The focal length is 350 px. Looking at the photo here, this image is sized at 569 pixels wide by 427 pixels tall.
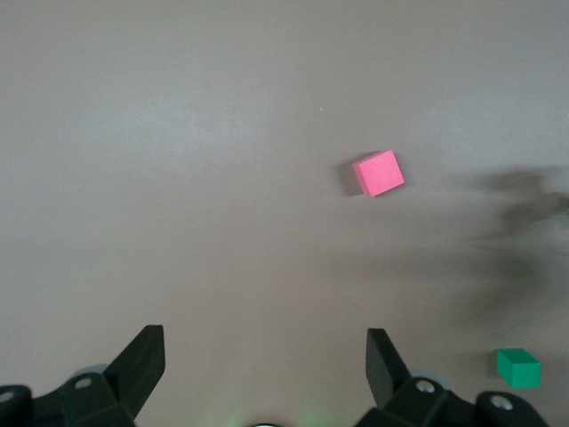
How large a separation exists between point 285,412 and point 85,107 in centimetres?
69.6

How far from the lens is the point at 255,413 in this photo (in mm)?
697

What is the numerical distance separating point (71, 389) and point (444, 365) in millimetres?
726

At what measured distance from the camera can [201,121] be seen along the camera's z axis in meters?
0.609

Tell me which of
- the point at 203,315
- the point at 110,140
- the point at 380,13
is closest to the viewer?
the point at 380,13

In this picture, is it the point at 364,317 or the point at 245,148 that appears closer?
the point at 245,148

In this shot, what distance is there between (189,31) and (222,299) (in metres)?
0.483

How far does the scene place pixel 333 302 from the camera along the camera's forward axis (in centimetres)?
65.8

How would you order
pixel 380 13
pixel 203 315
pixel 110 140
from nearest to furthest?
pixel 380 13 < pixel 110 140 < pixel 203 315

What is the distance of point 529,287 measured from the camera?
64.8 cm

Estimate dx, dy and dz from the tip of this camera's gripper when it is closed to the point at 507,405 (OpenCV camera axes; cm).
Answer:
(7.1, -1.1, -7.1)

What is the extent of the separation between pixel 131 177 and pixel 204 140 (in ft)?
0.503

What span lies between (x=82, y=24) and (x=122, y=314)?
528mm

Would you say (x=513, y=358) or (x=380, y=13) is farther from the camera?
(x=513, y=358)

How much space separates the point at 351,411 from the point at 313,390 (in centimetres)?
9.0

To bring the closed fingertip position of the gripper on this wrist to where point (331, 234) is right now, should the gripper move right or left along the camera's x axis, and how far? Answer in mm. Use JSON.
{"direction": "right", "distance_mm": 91}

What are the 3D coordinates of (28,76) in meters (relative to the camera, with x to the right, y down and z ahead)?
(-0.457, -0.247, 0.602)

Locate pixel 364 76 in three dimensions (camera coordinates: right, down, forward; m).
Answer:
(0.134, -0.244, 0.592)

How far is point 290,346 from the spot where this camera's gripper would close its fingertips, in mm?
544

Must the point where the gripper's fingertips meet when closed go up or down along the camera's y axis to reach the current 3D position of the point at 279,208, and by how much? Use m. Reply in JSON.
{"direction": "up", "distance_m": 0.078}

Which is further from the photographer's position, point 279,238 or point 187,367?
point 187,367

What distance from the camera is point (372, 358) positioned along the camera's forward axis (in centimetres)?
14.4

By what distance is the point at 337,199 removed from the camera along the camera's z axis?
62.7 cm

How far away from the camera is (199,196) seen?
63.0 centimetres

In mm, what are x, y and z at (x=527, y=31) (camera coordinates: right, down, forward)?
(405, -313, 577)

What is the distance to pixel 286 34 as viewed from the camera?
0.583m

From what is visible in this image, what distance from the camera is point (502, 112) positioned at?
23.56 inches
